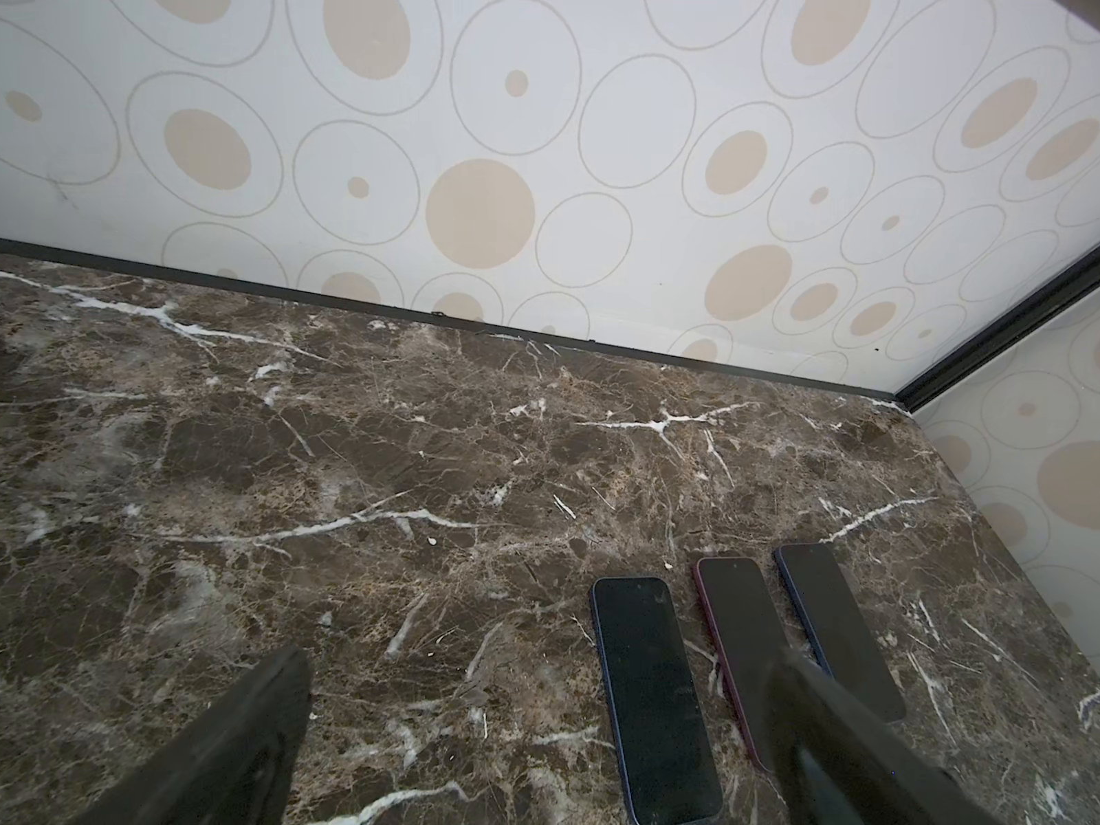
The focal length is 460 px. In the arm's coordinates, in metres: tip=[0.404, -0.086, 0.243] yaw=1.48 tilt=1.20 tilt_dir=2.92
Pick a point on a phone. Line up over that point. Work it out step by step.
Phone: at (662, 746)
Spot straight below the gripper: (395, 784)
Offset right in the image ≈ 0.174 m
Offset up in the image ≈ 0.022 m
Image right, in the arm's axes = (cos(yaw), sin(yaw)) = (cos(1.48), sin(1.48)) = (0.091, 0.996)
Image up, in the arm's axes = (-sin(yaw), cos(yaw)) = (-0.996, 0.091)
Move = offset right · image right + offset up · image up = 0.174 · (0.091, 0.996) + 0.022 · (-0.996, 0.091) = (-0.006, 0.175) m
Goal = tip + move = (0.404, -0.086) + (-0.006, 0.175) = (0.398, 0.089) m
Distance to move = √((-0.006)² + 0.175²) = 0.175 m
Lined up already (within 0.02 m)? 0.175 ≥ 0.02, so no
